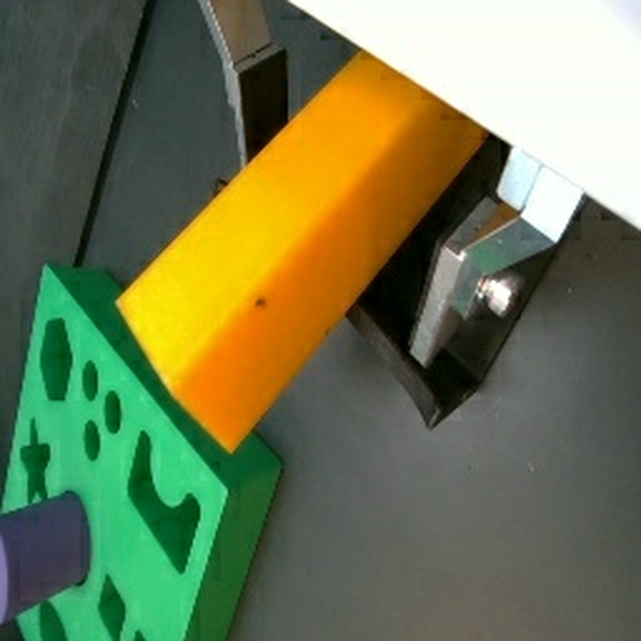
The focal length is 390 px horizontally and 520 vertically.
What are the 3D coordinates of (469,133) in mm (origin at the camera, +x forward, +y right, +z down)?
(145, 58, -53)

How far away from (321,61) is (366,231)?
141 mm

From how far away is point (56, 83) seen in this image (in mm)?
319

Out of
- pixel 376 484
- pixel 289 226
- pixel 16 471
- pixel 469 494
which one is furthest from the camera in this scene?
pixel 16 471

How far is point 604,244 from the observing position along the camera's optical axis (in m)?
0.159

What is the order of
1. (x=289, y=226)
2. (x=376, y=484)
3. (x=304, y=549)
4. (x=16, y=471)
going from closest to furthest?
(x=289, y=226), (x=376, y=484), (x=304, y=549), (x=16, y=471)

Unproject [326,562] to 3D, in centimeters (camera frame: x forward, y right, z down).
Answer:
(23.0, 0.8, 10.6)

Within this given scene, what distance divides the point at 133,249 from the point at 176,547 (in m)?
0.189

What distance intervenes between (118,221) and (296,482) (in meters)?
0.237

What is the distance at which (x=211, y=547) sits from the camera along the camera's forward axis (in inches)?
8.34

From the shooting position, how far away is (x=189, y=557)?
220mm

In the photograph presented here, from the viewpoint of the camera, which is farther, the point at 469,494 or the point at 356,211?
the point at 469,494

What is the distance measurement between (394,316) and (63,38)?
12.54 inches

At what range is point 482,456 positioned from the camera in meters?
0.184

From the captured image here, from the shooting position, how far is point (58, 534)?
0.859 ft

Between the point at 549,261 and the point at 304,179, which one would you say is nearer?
the point at 304,179

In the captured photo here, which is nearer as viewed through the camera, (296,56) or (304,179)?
(304,179)

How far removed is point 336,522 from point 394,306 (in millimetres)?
103

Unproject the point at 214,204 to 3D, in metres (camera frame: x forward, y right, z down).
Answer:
(0.119, -0.030, -0.027)

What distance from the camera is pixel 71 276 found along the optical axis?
0.315m

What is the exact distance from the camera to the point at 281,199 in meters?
0.116

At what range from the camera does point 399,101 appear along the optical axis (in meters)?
0.124

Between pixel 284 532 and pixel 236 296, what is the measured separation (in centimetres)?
17.5
